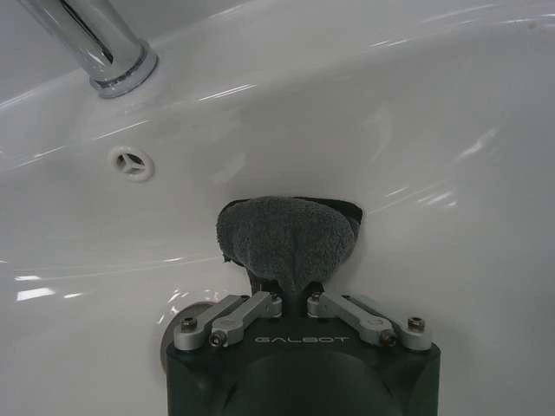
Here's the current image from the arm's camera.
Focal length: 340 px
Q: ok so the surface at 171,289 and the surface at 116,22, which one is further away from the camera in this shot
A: surface at 171,289
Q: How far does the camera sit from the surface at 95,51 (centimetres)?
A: 21.2
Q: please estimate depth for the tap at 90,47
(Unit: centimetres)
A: 20.9
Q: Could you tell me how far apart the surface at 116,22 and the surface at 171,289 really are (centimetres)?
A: 18.9
